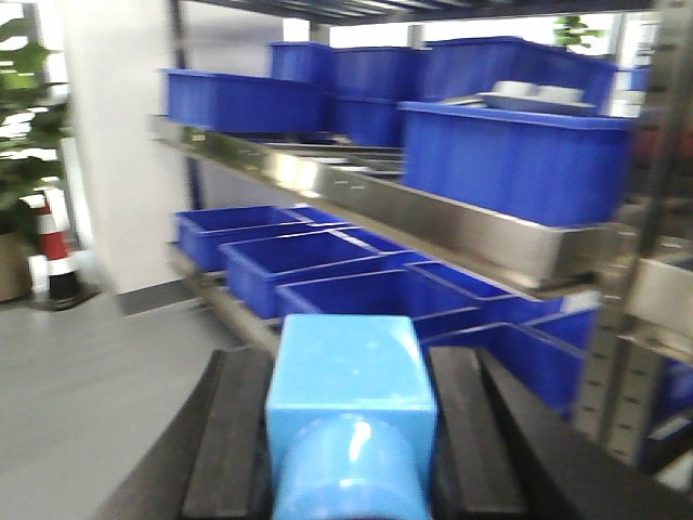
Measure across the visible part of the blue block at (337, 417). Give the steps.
Actual size: about 2.9 cm
Edge pixels: (266, 417), (435, 417)
Size in the image = 435 - 266 = 169 px
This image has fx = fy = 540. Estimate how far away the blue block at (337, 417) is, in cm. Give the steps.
Depth = focal length * actual size / size in the image = 540 * 2.9 / 169 = 9.3 cm
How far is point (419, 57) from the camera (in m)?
1.665
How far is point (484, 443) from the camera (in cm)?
8.8
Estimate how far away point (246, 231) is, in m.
2.031
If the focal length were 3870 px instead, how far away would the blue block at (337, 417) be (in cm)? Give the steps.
Depth = focal length * actual size / size in the image = 3870 * 2.9 / 169 = 66.4 cm
